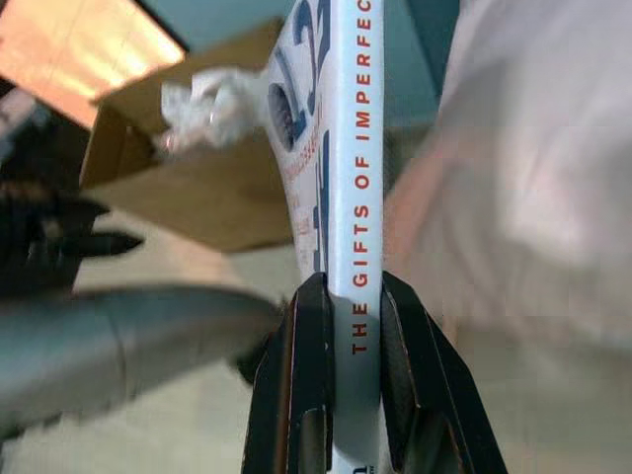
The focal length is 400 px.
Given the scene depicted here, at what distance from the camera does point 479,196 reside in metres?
0.226

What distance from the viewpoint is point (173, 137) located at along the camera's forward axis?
28.50 inches

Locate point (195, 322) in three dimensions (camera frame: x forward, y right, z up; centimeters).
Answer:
(34.8, -10.5, -7.9)

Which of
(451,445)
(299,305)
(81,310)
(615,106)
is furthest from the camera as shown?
(81,310)

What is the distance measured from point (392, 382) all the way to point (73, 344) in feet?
0.917

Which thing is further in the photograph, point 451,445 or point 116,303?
point 116,303

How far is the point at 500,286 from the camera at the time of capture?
0.734 feet

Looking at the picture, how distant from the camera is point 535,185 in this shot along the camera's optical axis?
207mm

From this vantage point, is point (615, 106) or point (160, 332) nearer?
point (615, 106)

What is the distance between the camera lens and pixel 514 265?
21.9 cm

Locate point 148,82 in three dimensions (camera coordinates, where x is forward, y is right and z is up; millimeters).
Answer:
(735, -307, 273)

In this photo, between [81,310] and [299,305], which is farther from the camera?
[81,310]

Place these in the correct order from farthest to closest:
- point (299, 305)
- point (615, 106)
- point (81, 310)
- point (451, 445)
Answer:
1. point (81, 310)
2. point (615, 106)
3. point (299, 305)
4. point (451, 445)

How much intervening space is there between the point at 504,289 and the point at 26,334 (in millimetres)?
303

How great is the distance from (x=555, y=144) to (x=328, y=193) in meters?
0.165

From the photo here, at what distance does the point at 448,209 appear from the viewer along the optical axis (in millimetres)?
239

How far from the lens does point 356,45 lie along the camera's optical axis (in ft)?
0.297

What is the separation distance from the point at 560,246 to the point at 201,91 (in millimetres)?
629

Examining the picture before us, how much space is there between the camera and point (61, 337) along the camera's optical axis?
0.278 meters

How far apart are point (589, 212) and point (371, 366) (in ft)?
0.558

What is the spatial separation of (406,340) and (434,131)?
0.211 metres

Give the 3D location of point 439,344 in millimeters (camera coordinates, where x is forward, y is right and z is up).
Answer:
(74, 23, -21)

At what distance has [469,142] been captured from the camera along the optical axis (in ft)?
0.747
